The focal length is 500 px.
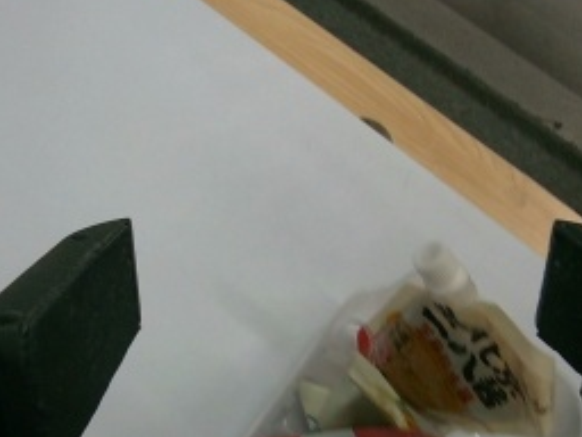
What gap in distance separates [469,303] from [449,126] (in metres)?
0.322

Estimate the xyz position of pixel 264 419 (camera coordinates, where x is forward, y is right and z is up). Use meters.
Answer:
(0.316, -0.017, -0.128)

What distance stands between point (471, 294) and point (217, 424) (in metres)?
0.186

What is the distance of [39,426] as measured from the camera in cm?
6.7

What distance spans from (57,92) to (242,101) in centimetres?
14.8

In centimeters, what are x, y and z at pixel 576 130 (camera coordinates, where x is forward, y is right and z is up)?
(141.3, 82.7, 25.4)

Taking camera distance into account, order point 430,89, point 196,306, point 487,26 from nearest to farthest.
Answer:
1. point 196,306
2. point 430,89
3. point 487,26

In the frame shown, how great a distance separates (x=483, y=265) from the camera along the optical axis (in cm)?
40.8

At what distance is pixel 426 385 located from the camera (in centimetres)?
27.6

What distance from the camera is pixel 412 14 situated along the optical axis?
1.489m

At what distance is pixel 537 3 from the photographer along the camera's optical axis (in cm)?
165.4

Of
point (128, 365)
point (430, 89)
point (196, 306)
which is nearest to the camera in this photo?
point (128, 365)

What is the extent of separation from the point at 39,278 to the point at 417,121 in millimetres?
458

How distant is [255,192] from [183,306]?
0.106 m

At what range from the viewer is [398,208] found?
0.414 meters

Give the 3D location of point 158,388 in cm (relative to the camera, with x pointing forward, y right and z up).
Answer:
(31.3, -8.4, -10.7)

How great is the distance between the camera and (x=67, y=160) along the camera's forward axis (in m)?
0.369

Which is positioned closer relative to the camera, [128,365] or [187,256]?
[128,365]

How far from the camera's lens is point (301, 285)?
14.34 inches

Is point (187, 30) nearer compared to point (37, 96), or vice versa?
point (37, 96)

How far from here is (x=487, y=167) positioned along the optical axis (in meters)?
0.483

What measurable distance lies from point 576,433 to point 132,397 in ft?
0.846

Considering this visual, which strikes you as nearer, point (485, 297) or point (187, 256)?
point (187, 256)
